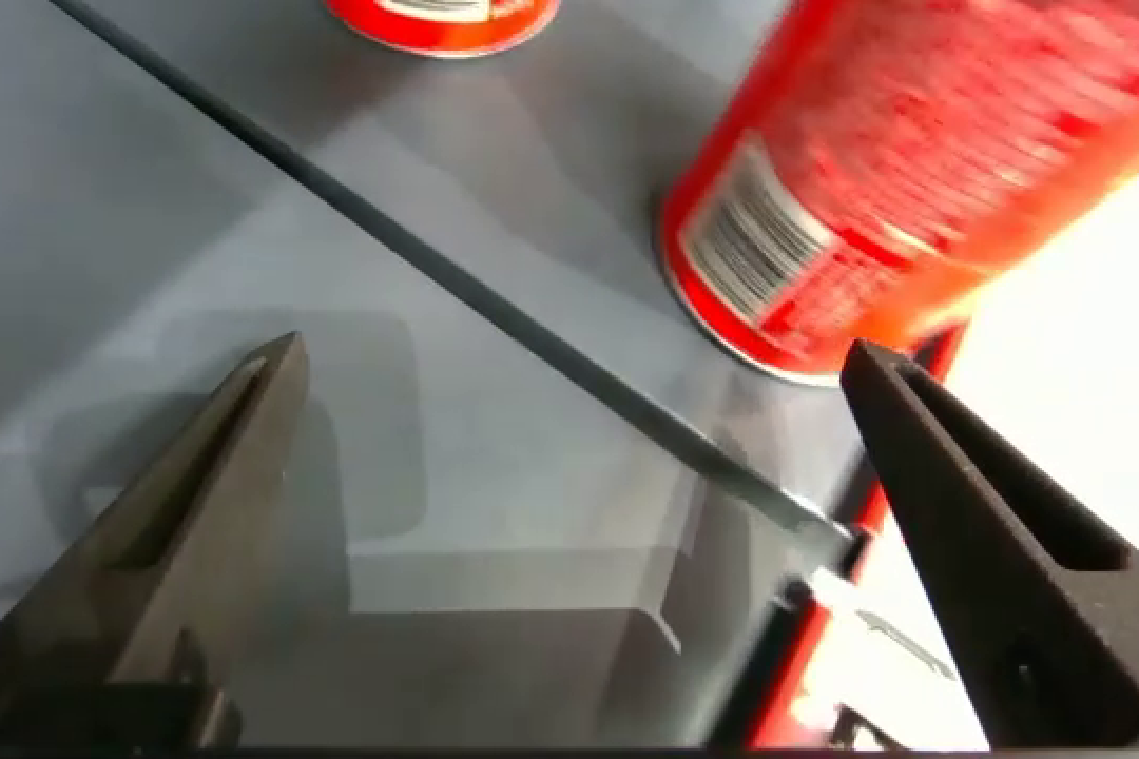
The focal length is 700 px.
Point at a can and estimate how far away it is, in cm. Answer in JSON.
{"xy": [939, 123], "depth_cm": 9.2}
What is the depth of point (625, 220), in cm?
16.1
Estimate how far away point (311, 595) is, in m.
0.12
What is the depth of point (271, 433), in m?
0.11
